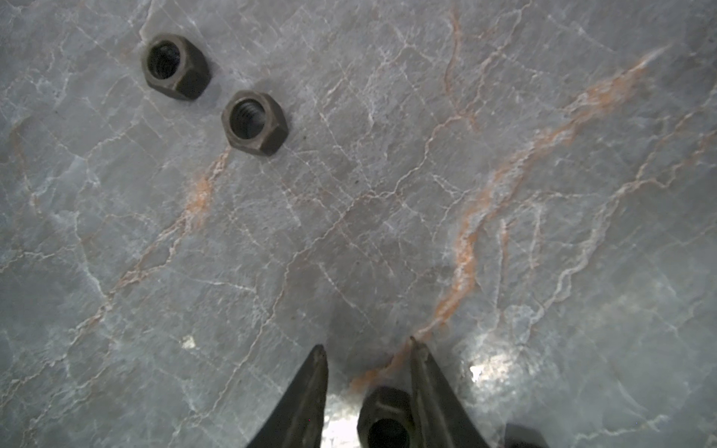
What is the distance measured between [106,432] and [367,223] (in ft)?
0.474

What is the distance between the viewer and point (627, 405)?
89 millimetres

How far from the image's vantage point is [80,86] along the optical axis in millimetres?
117

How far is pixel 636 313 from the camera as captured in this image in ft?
0.292

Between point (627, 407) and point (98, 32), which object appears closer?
point (627, 407)

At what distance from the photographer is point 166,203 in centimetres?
11.1

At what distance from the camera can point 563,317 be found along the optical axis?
0.092 m

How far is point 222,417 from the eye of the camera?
0.106 m

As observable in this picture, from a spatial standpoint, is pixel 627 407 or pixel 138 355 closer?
pixel 627 407

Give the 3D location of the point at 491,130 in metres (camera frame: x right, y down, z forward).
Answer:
(0.046, -0.030, 0.096)

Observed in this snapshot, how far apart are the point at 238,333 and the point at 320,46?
11.6 cm

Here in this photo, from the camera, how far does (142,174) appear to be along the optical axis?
4.42 inches

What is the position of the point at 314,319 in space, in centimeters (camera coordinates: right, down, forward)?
(-2.2, 4.0, 10.2)

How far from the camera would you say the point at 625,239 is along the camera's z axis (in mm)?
90

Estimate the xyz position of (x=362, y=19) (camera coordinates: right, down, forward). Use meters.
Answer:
(-0.002, -0.074, 0.102)

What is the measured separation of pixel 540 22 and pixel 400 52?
0.172 ft

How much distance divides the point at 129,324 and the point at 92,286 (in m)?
0.024

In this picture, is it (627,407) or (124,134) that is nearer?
(627,407)

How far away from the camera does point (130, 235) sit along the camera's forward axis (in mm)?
112

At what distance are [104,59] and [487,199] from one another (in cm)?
17.7

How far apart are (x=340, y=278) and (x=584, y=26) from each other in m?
0.126
